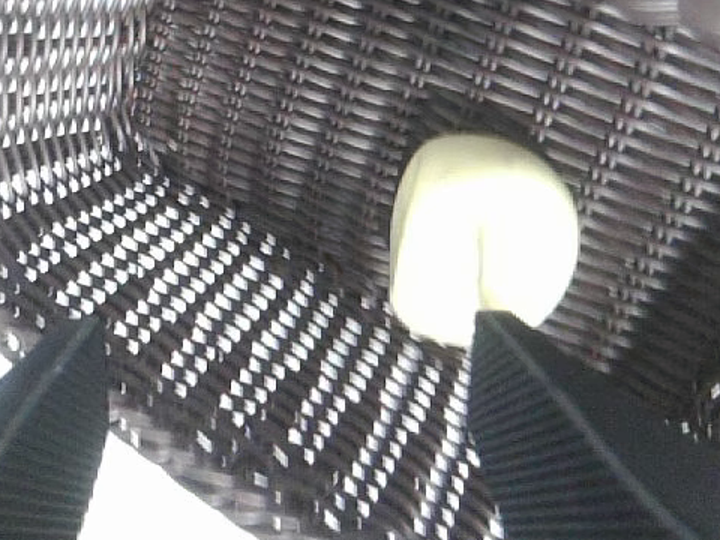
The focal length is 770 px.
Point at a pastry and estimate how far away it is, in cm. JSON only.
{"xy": [486, 236], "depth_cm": 23.4}
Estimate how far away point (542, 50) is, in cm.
21.7
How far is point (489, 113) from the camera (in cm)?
22.8
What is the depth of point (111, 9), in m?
0.27
